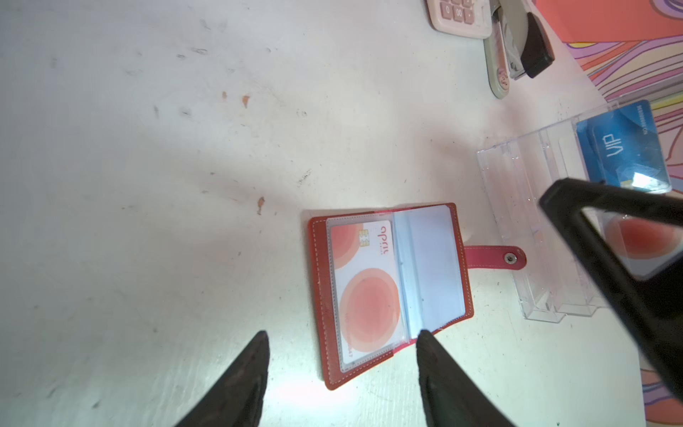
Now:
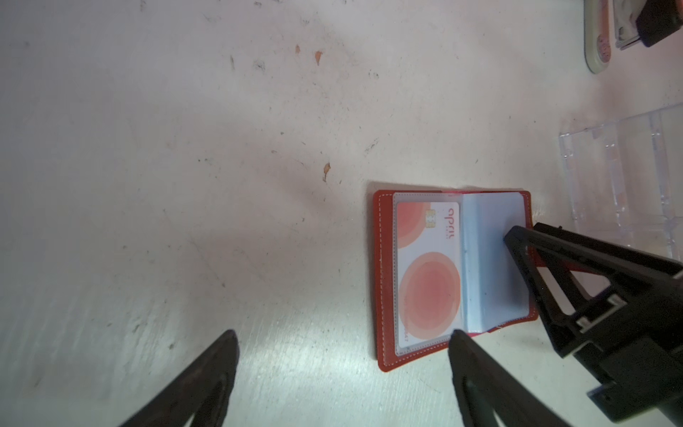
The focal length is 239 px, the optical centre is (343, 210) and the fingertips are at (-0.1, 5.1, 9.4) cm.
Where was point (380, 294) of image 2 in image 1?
[321, 315]
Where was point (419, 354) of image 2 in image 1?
[366, 367]
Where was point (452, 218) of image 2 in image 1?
[385, 235]
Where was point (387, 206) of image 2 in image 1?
[321, 231]
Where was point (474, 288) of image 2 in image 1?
[413, 296]
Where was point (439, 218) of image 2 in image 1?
[372, 236]
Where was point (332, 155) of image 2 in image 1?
[266, 189]
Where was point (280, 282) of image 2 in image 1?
[218, 319]
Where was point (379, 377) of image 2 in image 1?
[328, 397]
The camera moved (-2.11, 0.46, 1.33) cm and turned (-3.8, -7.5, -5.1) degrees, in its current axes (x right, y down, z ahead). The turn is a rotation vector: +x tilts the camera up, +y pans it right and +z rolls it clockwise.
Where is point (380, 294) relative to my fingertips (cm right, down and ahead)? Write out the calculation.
Same point in image 1: (321, 315)
Lens distortion: small
Without the rotation = (321, 315) rotated by (3.8, 7.5, 5.1) degrees = (344, 295)
Disparity in x = 344 - 380 = -36 px
Pixels from centre = 344 - 343 = 1 px
Depth = (focal length * move right - pixels from centre * move ahead) / disparity = (239 * (-2.11) - 1 * 1.33) / (-36) = (-504.29 - 1.33) / (-36) = -505.62 / (-36) = 14.0 cm
Right of the camera: about 2.2 cm
Down from the camera: about 4.6 cm
Offset = (right, down, depth) - fingertips = (2.2, 4.6, 14.0) - (-0.1, 5.1, 9.4) = (2.3, -0.5, 4.6) cm
Would the fingertips close on that exact spot? no
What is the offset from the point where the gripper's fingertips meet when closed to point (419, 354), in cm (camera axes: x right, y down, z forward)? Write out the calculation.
Same point in image 1: (366, 367)
Lens distortion: small
Without the rotation = (366, 367) rotated by (3.8, 7.5, 5.1) degrees = (383, 350)
Disparity in x = 383 - 419 = -36 px
Pixels from centre = 383 - 343 = 40 px
Depth = (focal length * move right - pixels from centre * move ahead) / disparity = (239 * (-2.11) - 40 * 1.33) / (-36) = (-504.29 - 53.2) / (-36) = -557.49 / (-36) = 15.5 cm
Right of the camera: about 5.0 cm
Down from the camera: about 8.7 cm
Offset = (right, down, depth) - fingertips = (5.0, 8.7, 15.5) - (-0.1, 5.1, 9.4) = (5.1, 3.6, 6.1) cm
Would the fingertips close on that exact spot? no
